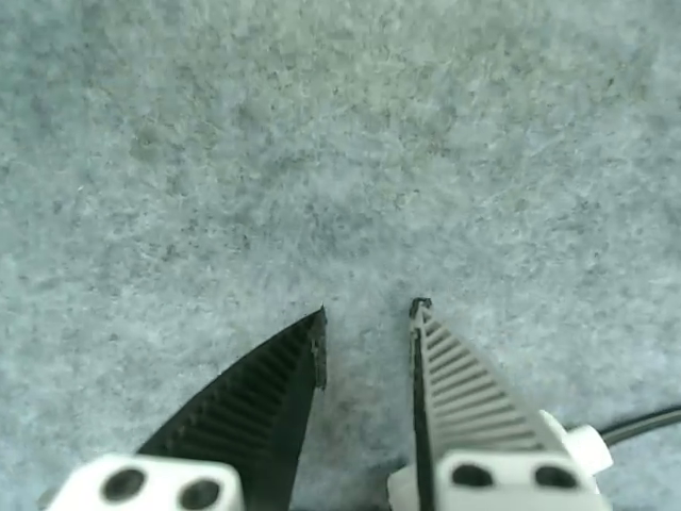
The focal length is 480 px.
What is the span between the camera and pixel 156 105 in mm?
112

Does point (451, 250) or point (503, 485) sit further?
point (451, 250)

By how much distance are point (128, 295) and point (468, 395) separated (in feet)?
0.29

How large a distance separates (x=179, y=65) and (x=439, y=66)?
5.9 centimetres

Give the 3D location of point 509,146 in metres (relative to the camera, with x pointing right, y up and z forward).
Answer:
(0.039, 0.025, 0.112)

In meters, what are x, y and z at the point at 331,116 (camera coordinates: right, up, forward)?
(-0.002, 0.032, 0.111)

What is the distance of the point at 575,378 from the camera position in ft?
0.42

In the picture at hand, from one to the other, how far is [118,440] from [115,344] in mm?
31

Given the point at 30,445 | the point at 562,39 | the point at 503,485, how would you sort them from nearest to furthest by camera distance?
the point at 503,485 → the point at 562,39 → the point at 30,445

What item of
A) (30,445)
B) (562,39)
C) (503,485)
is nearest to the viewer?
(503,485)

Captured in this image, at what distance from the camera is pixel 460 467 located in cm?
7.6

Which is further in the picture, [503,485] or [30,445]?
[30,445]

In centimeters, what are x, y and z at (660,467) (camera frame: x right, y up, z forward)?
(9.0, -6.0, 13.5)

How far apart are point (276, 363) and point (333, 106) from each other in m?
0.06

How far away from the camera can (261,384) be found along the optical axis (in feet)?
0.34

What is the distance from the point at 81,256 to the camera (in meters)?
0.12

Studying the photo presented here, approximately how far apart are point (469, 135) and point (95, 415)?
126 millimetres

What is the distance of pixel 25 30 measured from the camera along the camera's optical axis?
0.11m

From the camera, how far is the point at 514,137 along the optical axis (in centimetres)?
11.1

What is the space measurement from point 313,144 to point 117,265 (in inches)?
2.33

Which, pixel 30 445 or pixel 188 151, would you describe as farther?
pixel 30 445

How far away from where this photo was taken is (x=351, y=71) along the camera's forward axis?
109mm

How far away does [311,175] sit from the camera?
0.378ft
